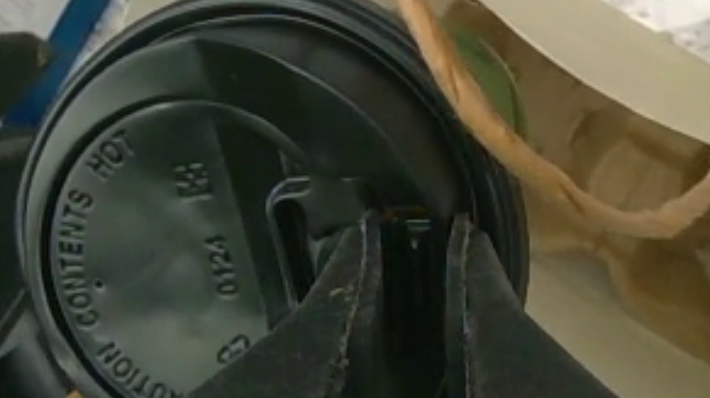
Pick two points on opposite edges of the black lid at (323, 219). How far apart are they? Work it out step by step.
Physical size ≈ 8.5 cm
Endpoints: (30, 160), (525, 260)
Apparent size = √((525 - 30)² + (260 - 160)²) = 505 px
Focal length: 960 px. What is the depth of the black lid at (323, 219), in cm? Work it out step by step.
Distance = focal length × physical size / apparent size = 960 × 8.5 / 505 = 16.2 cm
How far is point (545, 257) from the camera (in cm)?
43.1
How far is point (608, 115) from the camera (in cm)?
41.7
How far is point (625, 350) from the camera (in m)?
0.414
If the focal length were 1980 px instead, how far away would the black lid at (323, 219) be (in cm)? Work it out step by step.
Distance = focal length × physical size / apparent size = 1980 × 8.5 / 505 = 33.3 cm
